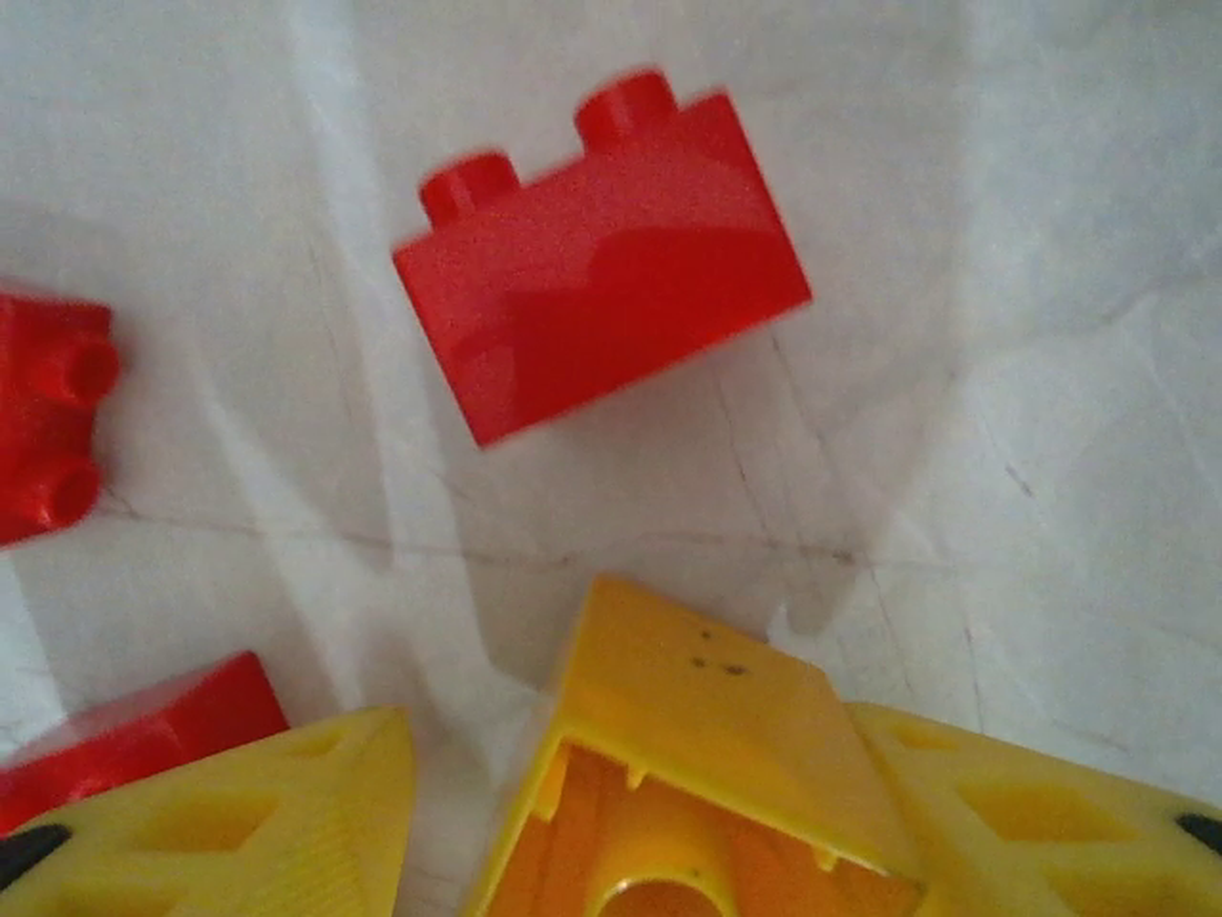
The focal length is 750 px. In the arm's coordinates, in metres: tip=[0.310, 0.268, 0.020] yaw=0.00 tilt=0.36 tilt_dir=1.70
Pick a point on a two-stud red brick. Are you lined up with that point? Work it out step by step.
Two-stud red brick: at (600, 260)
Spot straight below the gripper: (614, 744)
Gap right in the image ≈ 0.000 m
Gap up in the image ≈ 0.055 m
Image right, in the arm's axes = (cos(yaw), sin(yaw)) = (cos(0.00), sin(0.00)) = (1.000, 0.000)
Image up, in the arm's axes = (-sin(yaw), cos(yaw)) = (0.000, 1.000)
Move = gap right * image right + gap up * image up = 0.000 * (1.000, 0.000) + 0.055 * (0.000, 1.000) = (0.000, 0.055) m
Target = tip + move = (0.310, 0.268) + (0.000, 0.055) = (0.310, 0.323) m
Distance to move = sqrt(0.000^2 + 0.055^2) = 0.055 m
Lined up (within 0.02 m)? 0.055 >= 0.02, so no
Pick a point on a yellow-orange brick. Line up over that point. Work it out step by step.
Yellow-orange brick: at (699, 734)
Spot straight below the gripper: (614, 744)
Gap right in the image ≈ 0.009 m
Gap up in the image ≈ 0.013 m
Image right, in the arm's axes = (cos(yaw), sin(yaw)) = (cos(0.00), sin(0.00)) = (1.000, 0.000)
Image up, in the arm's axes = (-sin(yaw), cos(yaw)) = (0.000, 1.000)
Move = gap right * image right + gap up * image up = 0.009 * (1.000, 0.000) + 0.013 * (0.000, 1.000) = (0.009, 0.013) m
Target = tip + move = (0.310, 0.268) + (0.009, 0.013) = (0.319, 0.281) m
Distance to move = sqrt(0.009^2 + 0.013^2) = 0.016 m
Already lined up (within 0.02 m)? 0.016 < 0.02, so yes
